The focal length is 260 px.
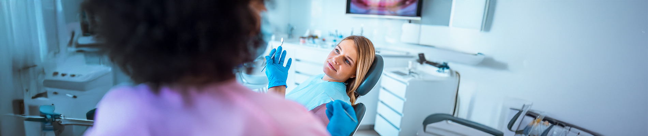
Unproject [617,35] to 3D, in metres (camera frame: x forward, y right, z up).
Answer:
(1.30, 1.44, 0.16)

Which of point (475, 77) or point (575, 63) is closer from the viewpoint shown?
point (575, 63)

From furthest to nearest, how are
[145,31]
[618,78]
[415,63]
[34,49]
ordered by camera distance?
[415,63]
[618,78]
[34,49]
[145,31]

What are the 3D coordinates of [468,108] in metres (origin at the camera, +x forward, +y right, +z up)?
(1.97, 1.07, -0.30)

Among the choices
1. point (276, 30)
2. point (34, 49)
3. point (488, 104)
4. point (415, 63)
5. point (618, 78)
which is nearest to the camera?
point (34, 49)

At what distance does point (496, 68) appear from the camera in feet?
5.72

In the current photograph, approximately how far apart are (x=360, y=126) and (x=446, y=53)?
0.95 metres

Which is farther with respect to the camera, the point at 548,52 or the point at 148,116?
the point at 548,52

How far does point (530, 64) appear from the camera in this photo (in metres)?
1.58

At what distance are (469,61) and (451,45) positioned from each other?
19cm

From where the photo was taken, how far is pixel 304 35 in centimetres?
324

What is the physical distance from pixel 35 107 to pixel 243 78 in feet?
4.79

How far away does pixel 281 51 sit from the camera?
4.58 feet

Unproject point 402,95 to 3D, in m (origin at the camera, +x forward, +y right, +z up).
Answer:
(1.86, 0.56, -0.19)

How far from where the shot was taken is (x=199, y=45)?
0.36 metres

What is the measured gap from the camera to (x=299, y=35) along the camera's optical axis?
3.30m

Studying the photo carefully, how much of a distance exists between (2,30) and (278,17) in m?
2.49

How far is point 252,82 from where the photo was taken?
7.20ft

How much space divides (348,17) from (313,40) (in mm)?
456

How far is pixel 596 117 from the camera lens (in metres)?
1.41

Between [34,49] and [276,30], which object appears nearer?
[34,49]

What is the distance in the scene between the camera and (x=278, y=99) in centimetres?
43

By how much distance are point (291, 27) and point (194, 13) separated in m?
2.93
